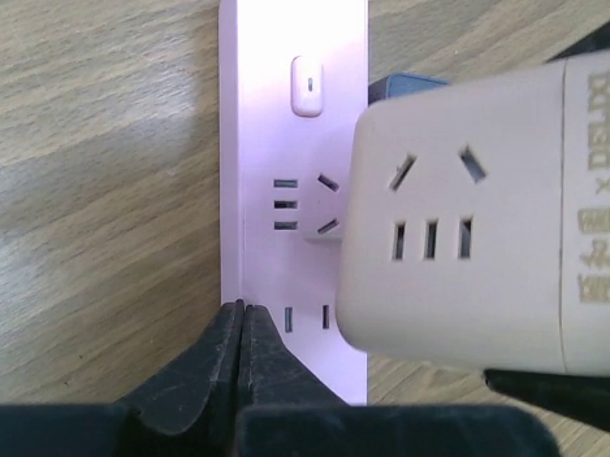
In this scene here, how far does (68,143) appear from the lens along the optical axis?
0.153 meters

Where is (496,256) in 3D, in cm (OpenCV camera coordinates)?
(3.3, 0.5, 9.0)

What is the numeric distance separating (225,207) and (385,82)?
0.064 metres

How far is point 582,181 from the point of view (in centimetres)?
8.6

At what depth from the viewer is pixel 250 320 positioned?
0.409ft

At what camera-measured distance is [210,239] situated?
0.171 m

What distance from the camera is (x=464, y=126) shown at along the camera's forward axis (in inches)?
3.97

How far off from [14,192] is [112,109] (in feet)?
0.129

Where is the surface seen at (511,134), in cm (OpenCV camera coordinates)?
(3.7, -1.7, 9.5)

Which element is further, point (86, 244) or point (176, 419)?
point (86, 244)

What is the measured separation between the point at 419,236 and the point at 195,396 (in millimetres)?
51

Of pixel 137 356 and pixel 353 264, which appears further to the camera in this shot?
pixel 137 356

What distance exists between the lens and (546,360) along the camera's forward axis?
8.5 cm

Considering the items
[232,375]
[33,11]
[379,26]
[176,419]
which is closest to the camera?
[176,419]

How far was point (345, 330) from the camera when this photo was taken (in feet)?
0.345

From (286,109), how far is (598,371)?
107 millimetres

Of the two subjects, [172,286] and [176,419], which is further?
[172,286]

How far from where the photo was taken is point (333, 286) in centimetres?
16.0

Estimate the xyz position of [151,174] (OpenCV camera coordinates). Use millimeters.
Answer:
(-50, -18, 163)

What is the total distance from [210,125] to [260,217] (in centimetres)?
4.2

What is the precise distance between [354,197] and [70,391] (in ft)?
0.360

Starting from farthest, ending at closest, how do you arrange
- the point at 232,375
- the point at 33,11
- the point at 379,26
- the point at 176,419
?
the point at 379,26 → the point at 33,11 → the point at 232,375 → the point at 176,419

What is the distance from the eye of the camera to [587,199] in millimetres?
85
